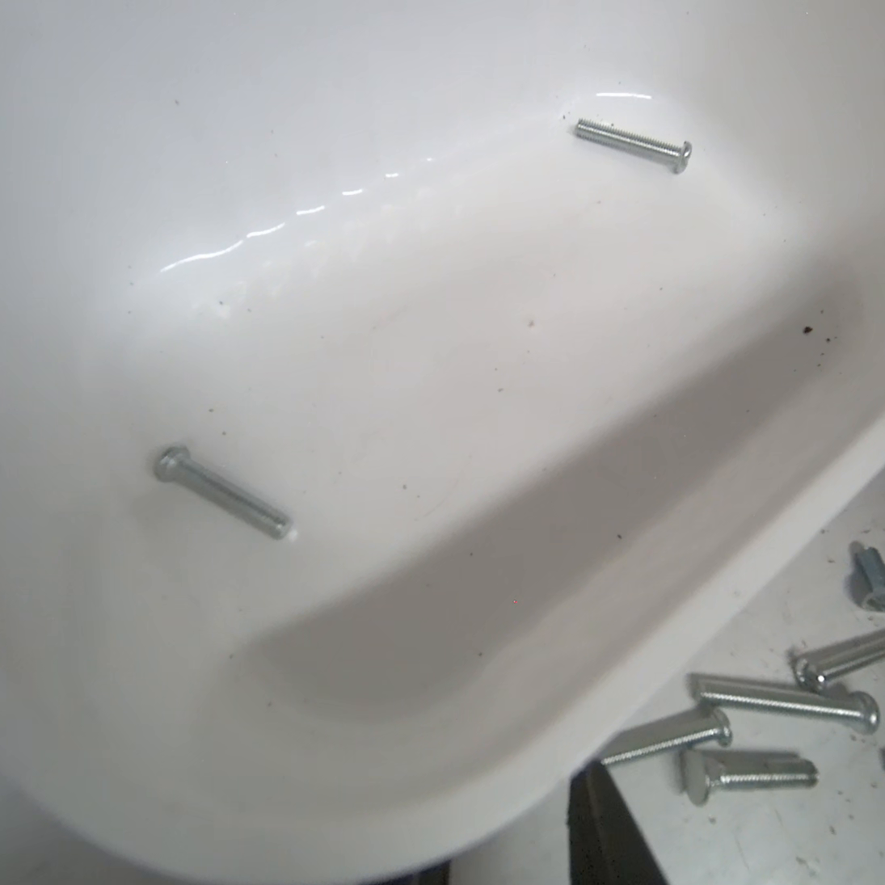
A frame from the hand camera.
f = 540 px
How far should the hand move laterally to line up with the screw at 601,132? 1.3 in to the right
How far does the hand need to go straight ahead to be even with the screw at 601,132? 6.8 in
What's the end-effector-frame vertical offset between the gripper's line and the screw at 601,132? 4.1 in up
